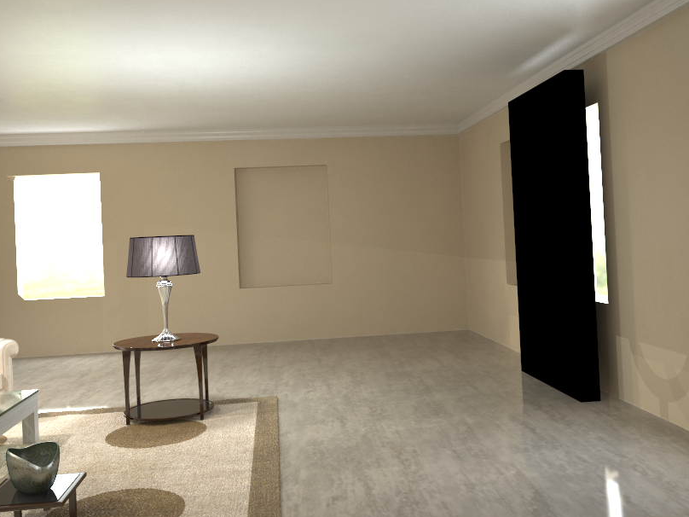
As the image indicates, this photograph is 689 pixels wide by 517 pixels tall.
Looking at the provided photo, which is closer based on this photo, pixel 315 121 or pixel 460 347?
pixel 460 347

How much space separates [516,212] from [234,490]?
337 centimetres

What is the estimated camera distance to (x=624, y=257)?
4.70m

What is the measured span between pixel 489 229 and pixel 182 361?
331cm

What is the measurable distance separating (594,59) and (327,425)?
9.65 feet

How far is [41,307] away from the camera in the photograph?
819cm

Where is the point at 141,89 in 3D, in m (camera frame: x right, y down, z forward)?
(-1.61, -1.34, 5.95)

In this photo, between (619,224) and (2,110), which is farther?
(2,110)

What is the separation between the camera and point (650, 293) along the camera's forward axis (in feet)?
14.5

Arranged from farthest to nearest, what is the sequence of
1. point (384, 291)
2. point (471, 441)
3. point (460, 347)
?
1. point (384, 291)
2. point (460, 347)
3. point (471, 441)

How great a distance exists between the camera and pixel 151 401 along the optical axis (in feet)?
18.3

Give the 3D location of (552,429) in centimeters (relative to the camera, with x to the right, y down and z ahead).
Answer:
(117, 96, 426)

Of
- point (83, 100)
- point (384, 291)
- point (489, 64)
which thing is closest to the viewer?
point (489, 64)

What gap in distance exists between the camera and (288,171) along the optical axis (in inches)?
337

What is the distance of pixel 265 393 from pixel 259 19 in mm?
2764

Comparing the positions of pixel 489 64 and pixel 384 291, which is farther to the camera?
pixel 384 291

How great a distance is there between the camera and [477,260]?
26.6 feet

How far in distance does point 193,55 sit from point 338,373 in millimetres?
2843

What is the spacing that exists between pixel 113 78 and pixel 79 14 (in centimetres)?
160

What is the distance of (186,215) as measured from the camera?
27.3 feet

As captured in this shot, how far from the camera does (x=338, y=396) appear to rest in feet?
17.8

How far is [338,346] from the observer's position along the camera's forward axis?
7.82 metres

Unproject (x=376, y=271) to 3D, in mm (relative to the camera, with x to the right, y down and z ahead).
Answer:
(362, 147, 8530)
